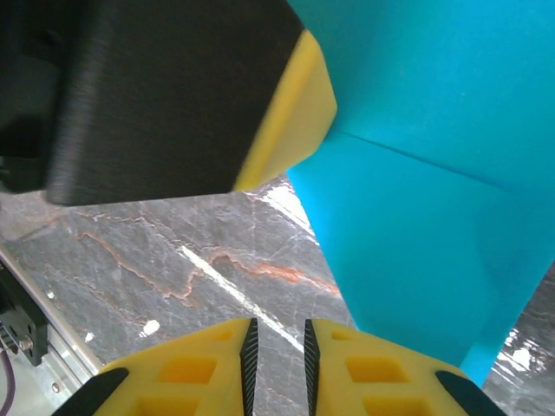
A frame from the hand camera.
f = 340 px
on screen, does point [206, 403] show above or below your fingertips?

below

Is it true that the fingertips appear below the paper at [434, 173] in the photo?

yes

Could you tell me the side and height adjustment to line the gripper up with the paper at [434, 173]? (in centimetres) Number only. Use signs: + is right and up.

+4.1, +4.0

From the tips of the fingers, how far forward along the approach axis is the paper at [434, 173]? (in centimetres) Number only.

1.7

